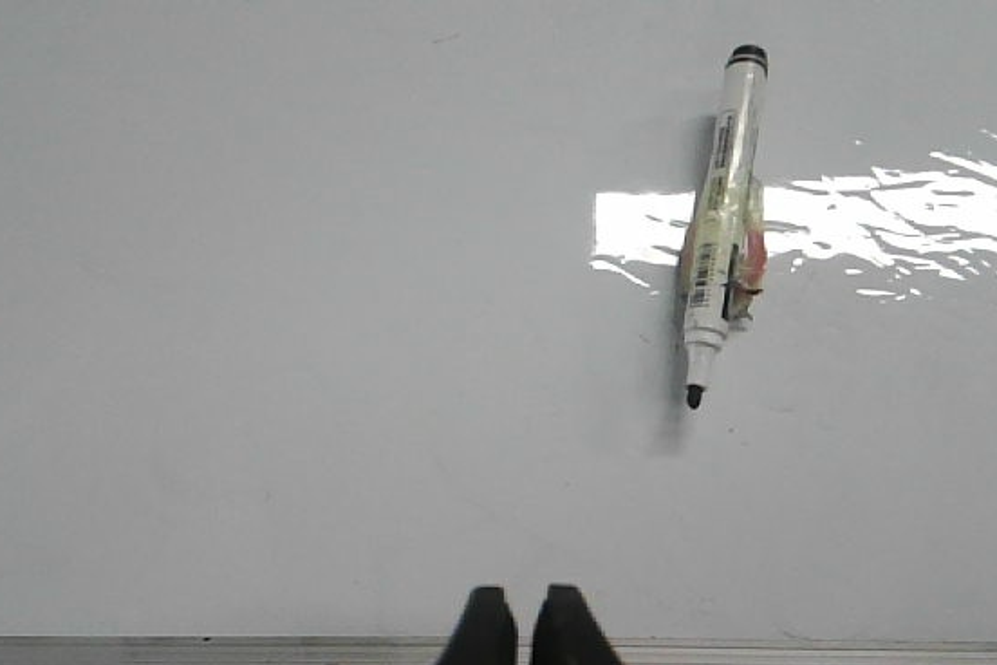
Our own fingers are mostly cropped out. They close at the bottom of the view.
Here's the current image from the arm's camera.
- Current distance from fingertips to the whiteboard at pixel (x=313, y=279)? (in inches) Tell me briefly.
- 9.3 inches away.
- Current distance from fingertips to the white marker at pixel (x=726, y=234)? (in inches) Tell me briefly.
- 8.5 inches away.
